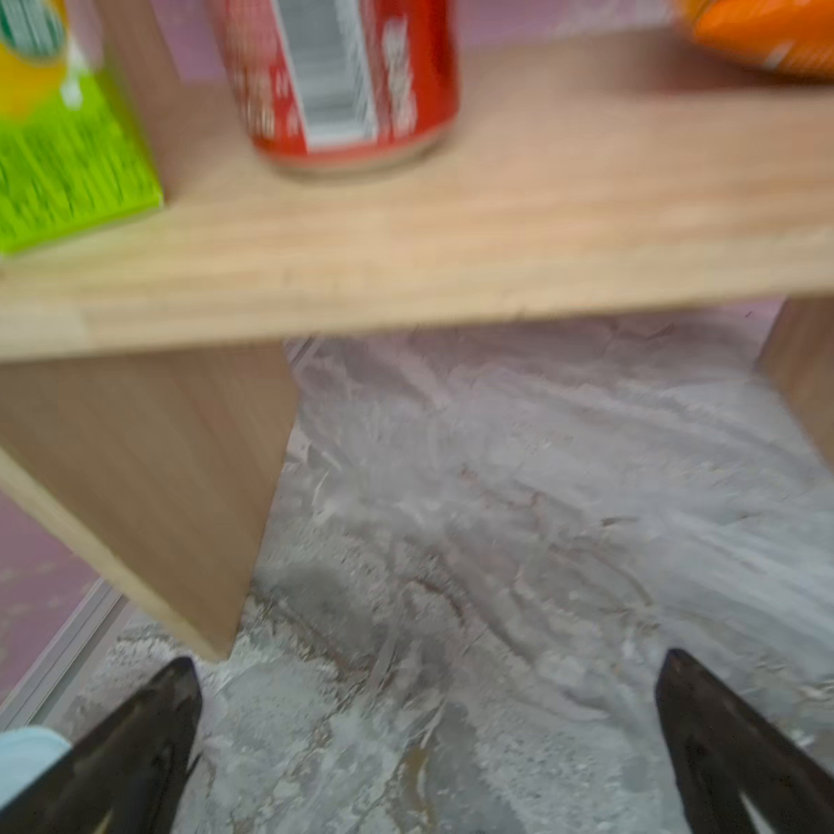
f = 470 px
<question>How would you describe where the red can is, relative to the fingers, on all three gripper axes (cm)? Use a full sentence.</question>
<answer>Expressed in the hand's own frame, the displacement to the red can is 2.1 cm left, 10.5 cm up and 7.1 cm forward.</answer>
